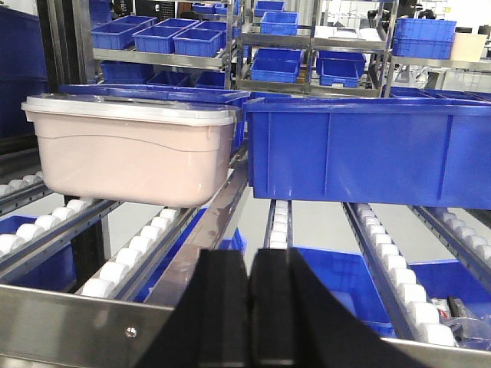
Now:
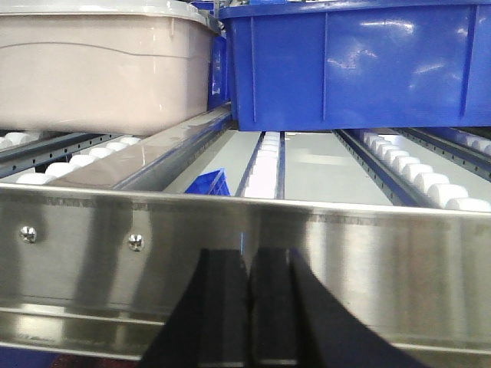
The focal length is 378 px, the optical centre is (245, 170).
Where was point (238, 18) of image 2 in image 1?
[258, 112]
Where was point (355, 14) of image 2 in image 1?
[353, 116]
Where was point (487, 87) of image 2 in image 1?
[461, 178]
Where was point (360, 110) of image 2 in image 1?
[355, 189]
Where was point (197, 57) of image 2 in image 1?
[224, 142]
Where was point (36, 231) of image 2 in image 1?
[136, 330]
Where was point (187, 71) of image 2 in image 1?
[217, 159]
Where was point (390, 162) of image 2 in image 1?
[375, 246]
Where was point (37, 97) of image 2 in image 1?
[97, 175]
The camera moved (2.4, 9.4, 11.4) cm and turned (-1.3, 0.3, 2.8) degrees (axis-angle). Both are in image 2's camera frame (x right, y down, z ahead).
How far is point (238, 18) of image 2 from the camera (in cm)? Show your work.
In image 1: (258, 112)
Lens distortion: small
Corrected for the turn = (258, 112) rotated by (1.3, -0.3, -2.8) degrees = (253, 103)
Parallax in y = 103 − 18 = 85 px
Pixels from centre = 103 − 170 = -67 px
Depth = (focal length × move down − pixels from centre × move ahead) / parallax = (378 × 9.4 − (-67) × 11.4) / 85 = (3553.2 − (-763.8)) / 85 = 4317 / 85 = 50.8 cm
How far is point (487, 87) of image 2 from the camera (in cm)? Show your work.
In image 1: (461, 178)
Lens distortion: small
Corrected for the turn = (461, 178) rotated by (1.3, -0.3, -2.8) degrees = (458, 159)
Parallax in y = 159 − 87 = 72 px
Pixels from centre = 159 − 170 = -11 px
Depth = (focal length × move down − pixels from centre × move ahead) / parallax = (378 × 9.4 − (-11) × 11.4) / 72 = (3553.2 − (-125.4)) / 72 = 3678.6 / 72 = 51.1 cm
